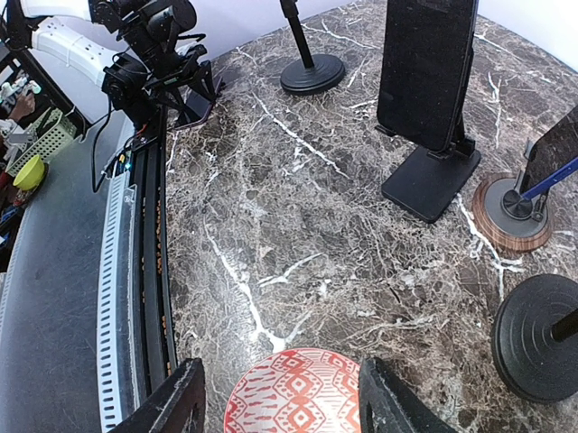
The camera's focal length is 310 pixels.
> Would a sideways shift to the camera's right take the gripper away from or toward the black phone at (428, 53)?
Toward.
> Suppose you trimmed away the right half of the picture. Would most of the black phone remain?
No.
